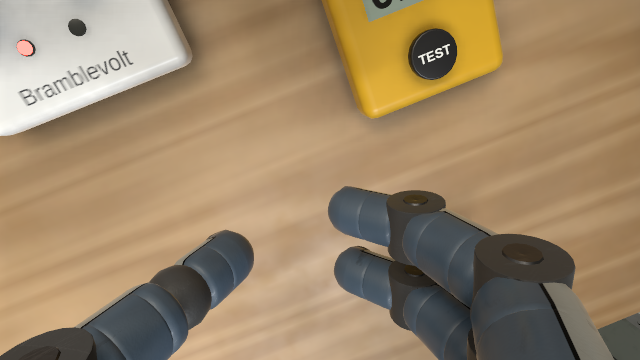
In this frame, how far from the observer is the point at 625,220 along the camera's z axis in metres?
0.266

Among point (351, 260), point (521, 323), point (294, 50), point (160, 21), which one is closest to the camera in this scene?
point (521, 323)

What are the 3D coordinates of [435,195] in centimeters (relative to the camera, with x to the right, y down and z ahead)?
(3.3, 0.4, 10.5)

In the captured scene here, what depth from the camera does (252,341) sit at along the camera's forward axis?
0.840 ft

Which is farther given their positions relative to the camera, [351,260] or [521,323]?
[351,260]

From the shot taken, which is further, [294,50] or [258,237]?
[258,237]

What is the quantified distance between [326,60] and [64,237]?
18.2cm

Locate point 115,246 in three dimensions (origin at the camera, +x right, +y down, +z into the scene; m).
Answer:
(-0.122, 0.040, 0.220)

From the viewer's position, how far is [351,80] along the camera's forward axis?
19.1 centimetres

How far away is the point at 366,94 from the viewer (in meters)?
0.187

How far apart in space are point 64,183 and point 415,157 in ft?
0.664

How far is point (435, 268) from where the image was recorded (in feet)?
0.281

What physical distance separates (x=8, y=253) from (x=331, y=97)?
206 millimetres

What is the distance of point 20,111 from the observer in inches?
6.65

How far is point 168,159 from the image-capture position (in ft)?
0.679

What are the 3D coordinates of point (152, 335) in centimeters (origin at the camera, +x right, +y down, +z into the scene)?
(-3.8, 3.6, 8.4)

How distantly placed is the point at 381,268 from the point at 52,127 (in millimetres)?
186

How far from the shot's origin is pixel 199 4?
184 millimetres

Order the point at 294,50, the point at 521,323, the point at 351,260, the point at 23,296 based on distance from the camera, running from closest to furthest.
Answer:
the point at 521,323 < the point at 351,260 < the point at 294,50 < the point at 23,296

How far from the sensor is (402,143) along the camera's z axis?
223mm

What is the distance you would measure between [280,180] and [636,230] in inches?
10.39

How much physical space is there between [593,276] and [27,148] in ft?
1.258

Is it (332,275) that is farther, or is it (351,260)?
(332,275)
